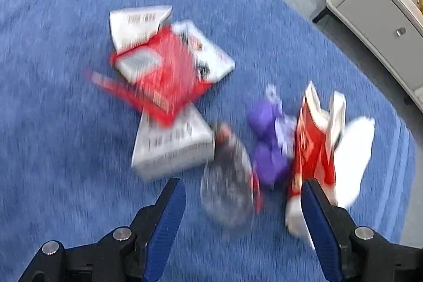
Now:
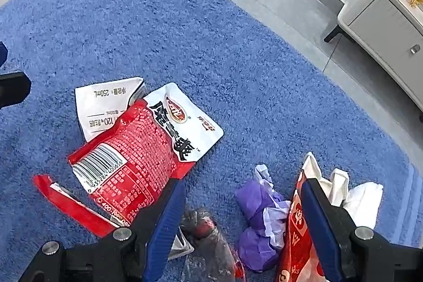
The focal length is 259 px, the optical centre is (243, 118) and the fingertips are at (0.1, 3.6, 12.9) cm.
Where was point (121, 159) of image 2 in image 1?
[157, 63]
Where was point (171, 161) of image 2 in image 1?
[194, 75]
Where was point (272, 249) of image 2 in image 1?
[284, 159]
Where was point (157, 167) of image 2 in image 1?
[186, 74]
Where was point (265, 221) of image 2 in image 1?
[277, 133]
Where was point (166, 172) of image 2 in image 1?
[192, 80]
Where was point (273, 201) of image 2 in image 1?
[282, 116]
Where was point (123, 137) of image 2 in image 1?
[156, 50]
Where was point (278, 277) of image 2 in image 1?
[290, 183]
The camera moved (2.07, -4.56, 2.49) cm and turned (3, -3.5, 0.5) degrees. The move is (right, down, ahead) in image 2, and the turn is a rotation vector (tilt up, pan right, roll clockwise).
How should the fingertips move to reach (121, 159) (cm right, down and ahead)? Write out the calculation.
In image 1: (157, 63)
Lens distortion: too large to triangulate
Depth by eye ≈ 12.1 cm
Right of the camera ≈ -6.3 cm
Down from the camera ≈ 2.1 cm
From the fingertips = (right, down, depth) − fingertips = (-6.3, 2.1, 12.1) − (0.1, 3.6, 12.9) = (-6.4, -1.5, -0.8) cm
Between the fingers? no
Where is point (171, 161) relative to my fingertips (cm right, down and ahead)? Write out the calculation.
In image 1: (194, 75)
Lens distortion: small
Corrected for the turn = (194, 75) rotated by (-3, 3.5, -0.5) degrees = (210, 90)
Disparity in y = 90 − 161 = -71 px
Pixels from centre = 90 − 118 = -28 px
Depth = (focal length × move down − pixels from centre × move ahead) ÷ disparity = (259 × (-4.56) − (-28) × 2.49) ÷ (-71) = (-1181.04 − (-69.72)) ÷ (-71) = -1111.32 ÷ (-71) = 15.7 cm
Right of the camera ≈ -4.6 cm
Down from the camera ≈ 2.7 cm
From the fingertips = (right, down, depth) − fingertips = (-4.6, 2.7, 15.7) − (0.1, 3.6, 12.9) = (-4.7, -0.9, 2.8) cm
Between the fingers? no
